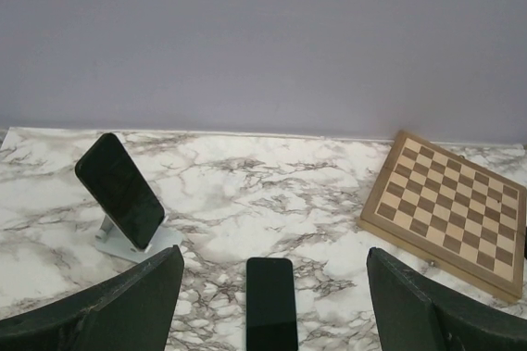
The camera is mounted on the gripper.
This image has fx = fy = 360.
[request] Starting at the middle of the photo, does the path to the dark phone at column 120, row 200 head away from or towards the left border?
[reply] towards
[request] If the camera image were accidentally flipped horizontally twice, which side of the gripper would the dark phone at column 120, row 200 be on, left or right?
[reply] left
